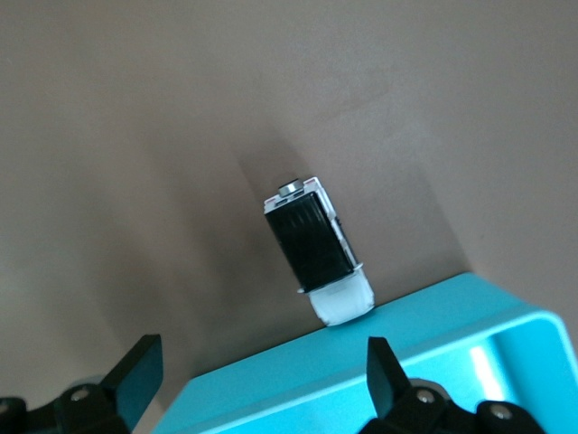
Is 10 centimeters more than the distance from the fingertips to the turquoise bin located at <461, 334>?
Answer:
No.
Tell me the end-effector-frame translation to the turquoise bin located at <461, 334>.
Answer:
Right: 12.0 centimeters, then down: 2.1 centimeters, then forward: 5.5 centimeters.
